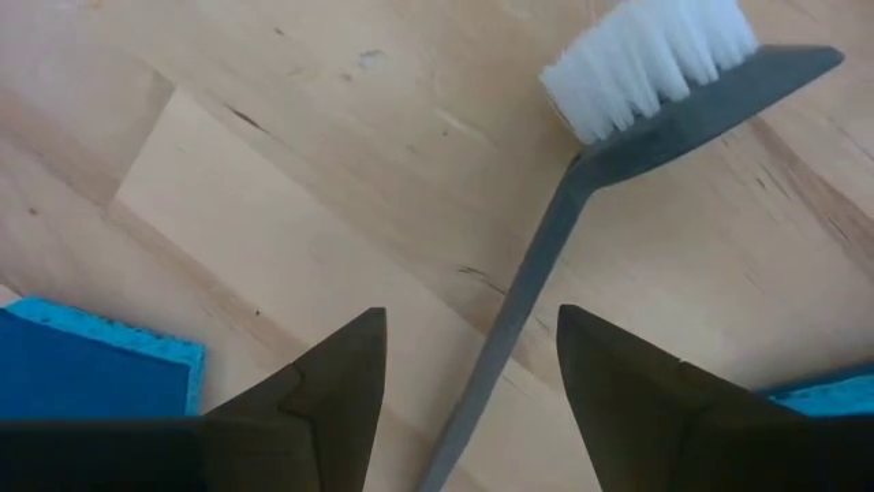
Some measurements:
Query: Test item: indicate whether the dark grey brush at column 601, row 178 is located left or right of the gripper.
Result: right
